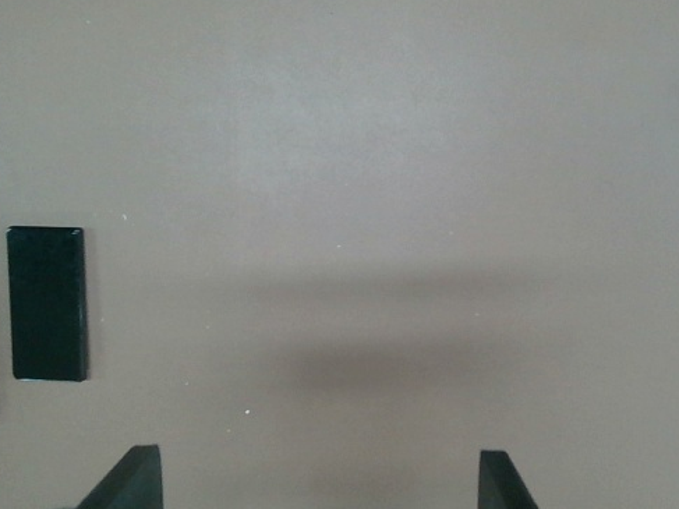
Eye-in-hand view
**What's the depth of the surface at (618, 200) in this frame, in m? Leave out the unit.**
0.526

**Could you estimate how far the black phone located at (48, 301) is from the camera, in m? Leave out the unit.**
0.547

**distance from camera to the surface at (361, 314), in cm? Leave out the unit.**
54.7

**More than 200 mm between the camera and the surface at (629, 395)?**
Yes

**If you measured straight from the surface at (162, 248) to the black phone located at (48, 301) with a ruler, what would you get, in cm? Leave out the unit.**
12.6

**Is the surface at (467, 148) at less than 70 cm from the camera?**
Yes

